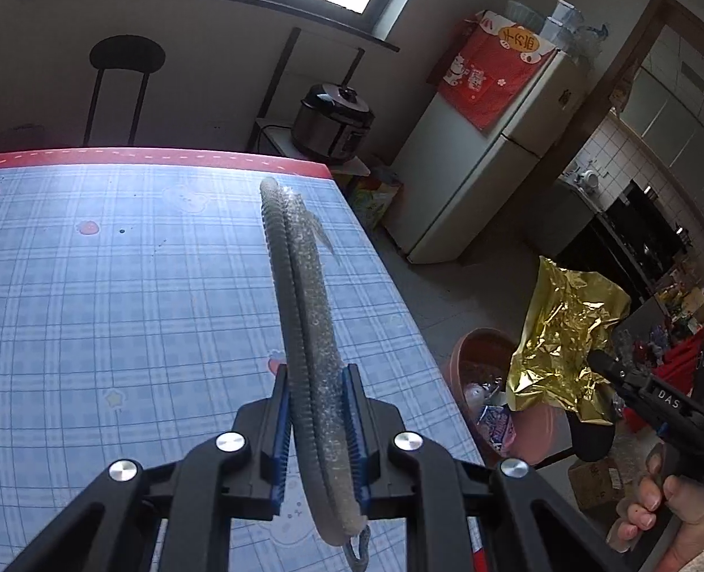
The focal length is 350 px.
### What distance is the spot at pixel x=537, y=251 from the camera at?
3.076 m

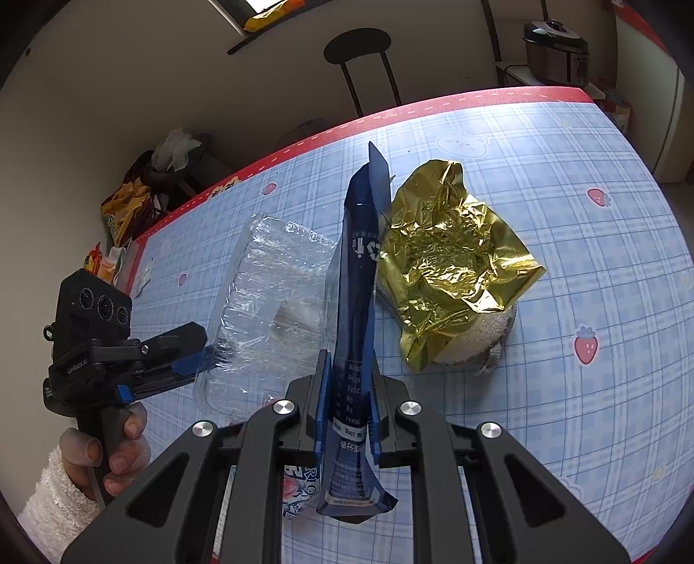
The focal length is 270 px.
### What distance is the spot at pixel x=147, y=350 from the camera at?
0.125 m

